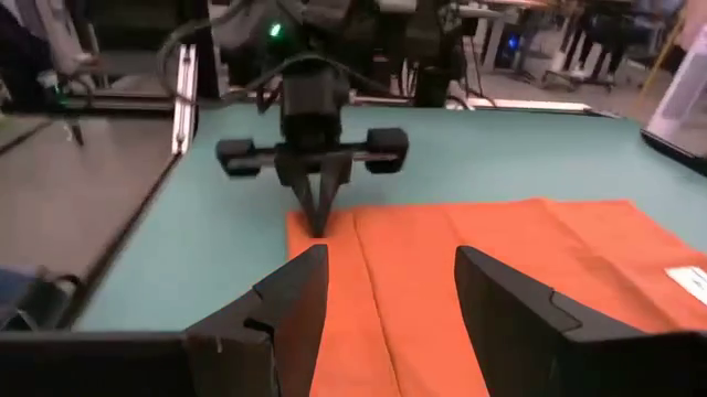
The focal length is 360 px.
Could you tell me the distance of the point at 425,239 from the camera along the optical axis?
35.7 centimetres

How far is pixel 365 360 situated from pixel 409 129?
399 mm

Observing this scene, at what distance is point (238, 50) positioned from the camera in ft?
1.10

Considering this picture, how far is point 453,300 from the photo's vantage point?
297mm

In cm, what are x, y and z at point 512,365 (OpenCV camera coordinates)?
(3.2, 3.4, 7.3)

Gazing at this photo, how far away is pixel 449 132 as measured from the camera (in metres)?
0.57

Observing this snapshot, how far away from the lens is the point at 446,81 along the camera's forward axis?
60.6 centimetres

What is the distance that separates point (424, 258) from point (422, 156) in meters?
0.20

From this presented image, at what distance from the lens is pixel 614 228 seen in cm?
38.8

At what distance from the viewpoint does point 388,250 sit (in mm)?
341

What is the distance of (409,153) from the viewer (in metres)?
0.50

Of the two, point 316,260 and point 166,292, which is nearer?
point 316,260

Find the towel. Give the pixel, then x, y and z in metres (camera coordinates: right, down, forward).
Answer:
(498, 243), at (0.145, 0.043, 0.360)

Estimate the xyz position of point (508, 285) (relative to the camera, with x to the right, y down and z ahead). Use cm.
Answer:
(3.3, 1.8, 7.6)

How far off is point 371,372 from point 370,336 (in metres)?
0.03

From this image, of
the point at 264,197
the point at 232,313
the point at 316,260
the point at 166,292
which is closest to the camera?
the point at 232,313

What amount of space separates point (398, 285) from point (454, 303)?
0.05m

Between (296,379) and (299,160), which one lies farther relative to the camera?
(299,160)
